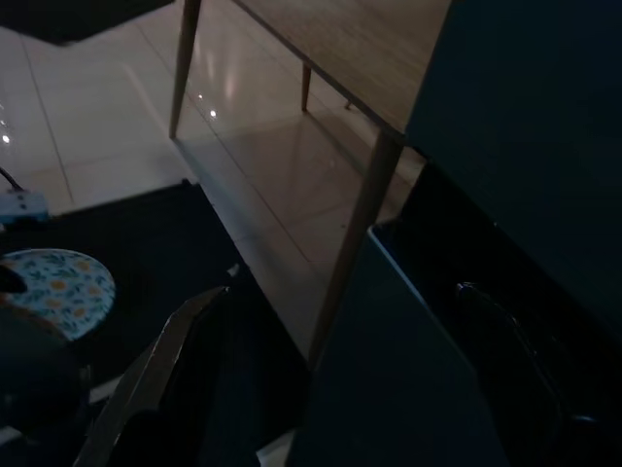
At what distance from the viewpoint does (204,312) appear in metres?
0.089

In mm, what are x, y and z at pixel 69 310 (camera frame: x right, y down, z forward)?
(-393, 133, 635)

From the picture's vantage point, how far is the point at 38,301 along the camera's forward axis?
1.938 feet

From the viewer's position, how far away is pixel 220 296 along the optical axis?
0.097 metres

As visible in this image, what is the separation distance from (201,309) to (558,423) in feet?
0.236

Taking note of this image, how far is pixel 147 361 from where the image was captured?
0.243 ft

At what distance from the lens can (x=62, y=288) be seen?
0.612 meters

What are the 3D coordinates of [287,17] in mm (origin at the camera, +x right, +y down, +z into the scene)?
(-41, -354, 659)

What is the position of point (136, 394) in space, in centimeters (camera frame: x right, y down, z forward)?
(-3.0, 2.8, 6.7)

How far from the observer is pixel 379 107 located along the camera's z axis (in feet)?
1.546

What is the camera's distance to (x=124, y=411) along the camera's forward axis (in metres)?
0.064

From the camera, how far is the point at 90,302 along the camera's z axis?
654 mm

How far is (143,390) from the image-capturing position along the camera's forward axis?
67mm
